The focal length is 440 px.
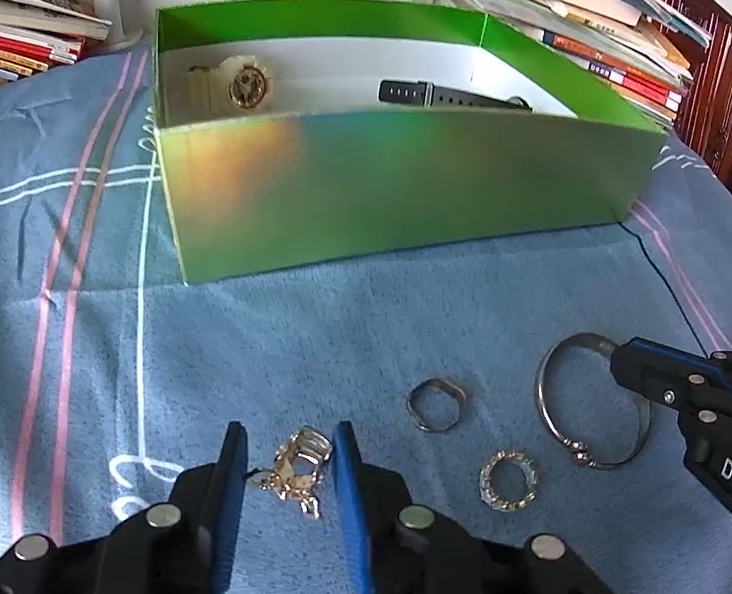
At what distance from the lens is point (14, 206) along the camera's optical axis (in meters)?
0.188

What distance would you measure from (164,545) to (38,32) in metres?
0.460

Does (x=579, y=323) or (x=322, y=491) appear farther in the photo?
(x=579, y=323)

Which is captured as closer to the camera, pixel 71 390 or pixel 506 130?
pixel 71 390

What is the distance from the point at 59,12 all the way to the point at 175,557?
1.590 feet

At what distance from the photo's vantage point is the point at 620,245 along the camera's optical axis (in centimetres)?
24.5

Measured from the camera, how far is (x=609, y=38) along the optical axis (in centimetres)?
33.9

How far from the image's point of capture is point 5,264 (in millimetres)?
162

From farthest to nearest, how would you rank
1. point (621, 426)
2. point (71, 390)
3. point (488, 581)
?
point (621, 426) → point (71, 390) → point (488, 581)

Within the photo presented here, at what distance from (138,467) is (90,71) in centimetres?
36.4

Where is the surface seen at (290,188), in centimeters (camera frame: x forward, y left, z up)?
(15.1, 2.6, 3.9)

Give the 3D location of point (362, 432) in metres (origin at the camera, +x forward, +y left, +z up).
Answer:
(0.144, 0.000, -0.046)

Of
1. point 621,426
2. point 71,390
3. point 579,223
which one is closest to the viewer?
point 71,390

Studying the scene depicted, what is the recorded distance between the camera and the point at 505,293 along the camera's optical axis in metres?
0.199

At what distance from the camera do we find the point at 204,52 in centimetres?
26.6

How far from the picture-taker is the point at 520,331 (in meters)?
0.185

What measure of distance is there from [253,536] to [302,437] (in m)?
0.037

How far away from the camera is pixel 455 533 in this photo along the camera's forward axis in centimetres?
7.3

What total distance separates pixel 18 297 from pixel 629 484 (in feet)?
0.909

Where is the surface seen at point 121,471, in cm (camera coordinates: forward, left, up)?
(11.7, 7.8, -5.7)

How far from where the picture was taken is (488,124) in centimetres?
15.9

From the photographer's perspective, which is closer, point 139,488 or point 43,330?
point 139,488

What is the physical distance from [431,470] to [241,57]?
0.251 metres
